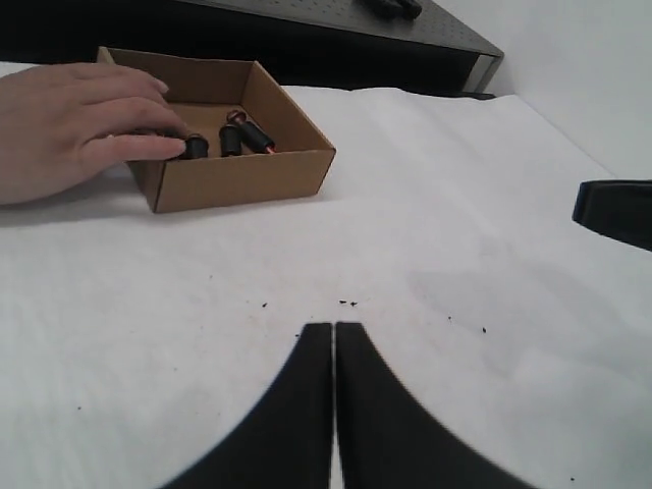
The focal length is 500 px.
> The spot at (501, 390) vs the spot at (101, 434): is the first one farther from the camera?
Yes
> The spot at (219, 198) vs the spot at (384, 121), which is nearer the lens?
The spot at (219, 198) is nearer the lens.
> How far back from the lens is the spot at (471, 362)?
Looks like 361 millimetres.
> Would you say the spot at (398, 299) lies more than 200 millimetres from where the camera is?
Yes
> Please tell me the depth of the spot at (394, 111) as seen from the camera.
651 millimetres.
